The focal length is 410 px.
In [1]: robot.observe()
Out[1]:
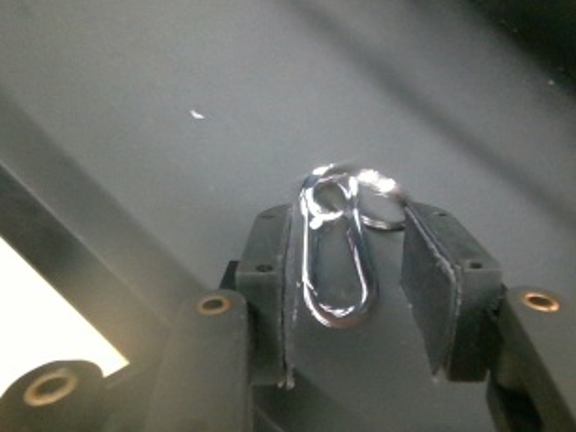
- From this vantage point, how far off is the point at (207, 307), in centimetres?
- 7.3 centimeters
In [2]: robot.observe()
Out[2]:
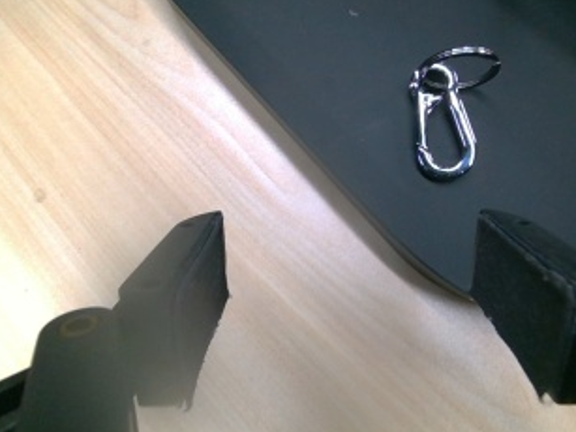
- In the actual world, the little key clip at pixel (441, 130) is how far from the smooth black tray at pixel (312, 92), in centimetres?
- 5.8 centimeters
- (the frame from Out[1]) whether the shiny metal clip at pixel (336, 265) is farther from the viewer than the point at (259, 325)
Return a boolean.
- true
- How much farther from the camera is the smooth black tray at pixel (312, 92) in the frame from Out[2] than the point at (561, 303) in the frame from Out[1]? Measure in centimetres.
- 11.0 centimeters
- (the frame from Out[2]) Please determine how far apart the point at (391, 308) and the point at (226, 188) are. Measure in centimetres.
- 8.5 centimeters
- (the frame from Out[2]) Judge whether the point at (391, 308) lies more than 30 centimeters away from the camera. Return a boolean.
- false
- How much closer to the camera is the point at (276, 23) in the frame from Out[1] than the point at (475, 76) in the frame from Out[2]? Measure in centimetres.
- 3.0 centimeters
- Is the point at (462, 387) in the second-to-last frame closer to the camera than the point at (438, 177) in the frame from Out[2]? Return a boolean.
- true
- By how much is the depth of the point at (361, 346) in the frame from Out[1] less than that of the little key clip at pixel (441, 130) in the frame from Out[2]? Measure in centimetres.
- 3.7 centimeters
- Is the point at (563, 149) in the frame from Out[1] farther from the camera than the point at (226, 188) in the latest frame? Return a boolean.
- false
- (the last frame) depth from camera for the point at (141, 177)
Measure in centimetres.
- 18.4 centimeters
